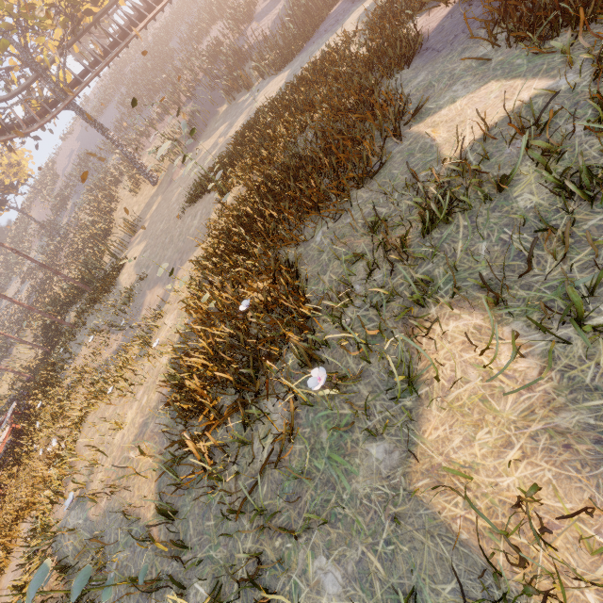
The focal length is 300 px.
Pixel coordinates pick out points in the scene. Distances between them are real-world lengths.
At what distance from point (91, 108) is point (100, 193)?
32432mm

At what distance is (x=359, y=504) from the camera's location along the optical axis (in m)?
2.25

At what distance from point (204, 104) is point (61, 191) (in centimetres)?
3770

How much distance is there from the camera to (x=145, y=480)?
4.18m

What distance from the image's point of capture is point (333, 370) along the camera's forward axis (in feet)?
10.1

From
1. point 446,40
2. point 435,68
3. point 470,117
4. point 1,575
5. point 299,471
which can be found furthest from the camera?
point 1,575

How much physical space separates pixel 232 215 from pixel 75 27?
18924mm

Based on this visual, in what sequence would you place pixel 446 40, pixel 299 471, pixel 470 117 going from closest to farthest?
pixel 299 471 < pixel 470 117 < pixel 446 40

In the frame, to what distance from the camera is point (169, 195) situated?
1831 cm

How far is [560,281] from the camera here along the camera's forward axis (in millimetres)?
2000

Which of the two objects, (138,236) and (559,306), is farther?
(138,236)

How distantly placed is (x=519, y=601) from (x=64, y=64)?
2709 centimetres

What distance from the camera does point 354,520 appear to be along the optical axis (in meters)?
2.22

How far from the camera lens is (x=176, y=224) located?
1255cm

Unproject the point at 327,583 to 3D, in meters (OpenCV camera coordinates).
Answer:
(0.18, 1.97, 2.10)

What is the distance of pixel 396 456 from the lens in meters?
2.26

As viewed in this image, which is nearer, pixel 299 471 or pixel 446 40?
pixel 299 471

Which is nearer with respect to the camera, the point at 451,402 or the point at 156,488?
the point at 451,402

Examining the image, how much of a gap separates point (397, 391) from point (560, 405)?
1043 mm

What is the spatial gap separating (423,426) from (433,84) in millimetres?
5310

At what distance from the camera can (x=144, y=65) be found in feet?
137

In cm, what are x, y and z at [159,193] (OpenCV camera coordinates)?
(-992, -755, 2109)

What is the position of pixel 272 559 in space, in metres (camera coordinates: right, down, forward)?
(-0.23, 2.11, 2.46)
